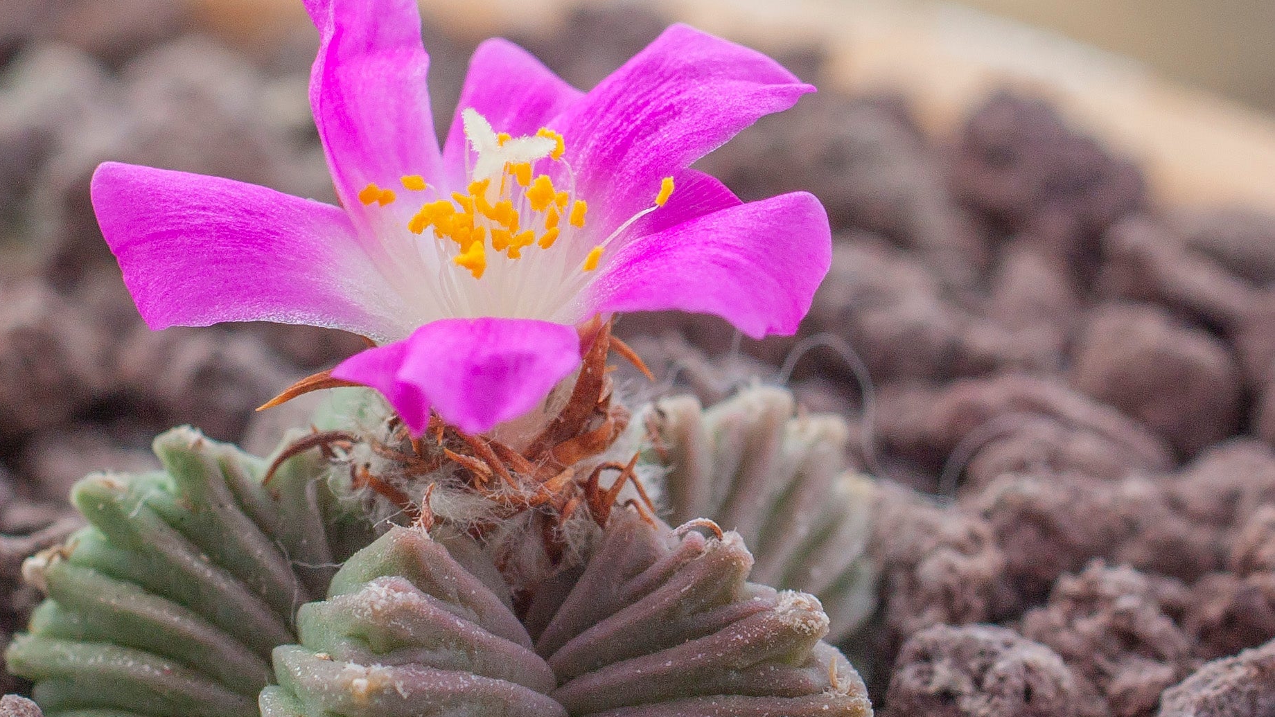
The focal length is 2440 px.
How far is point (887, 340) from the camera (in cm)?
12.9
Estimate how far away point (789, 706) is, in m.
0.087
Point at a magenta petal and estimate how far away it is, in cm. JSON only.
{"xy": [237, 252], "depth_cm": 8.9}
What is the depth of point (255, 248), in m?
0.089
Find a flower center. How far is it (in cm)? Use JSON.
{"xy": [507, 224], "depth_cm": 8.8}
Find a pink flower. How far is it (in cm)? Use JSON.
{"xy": [476, 204], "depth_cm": 8.9}
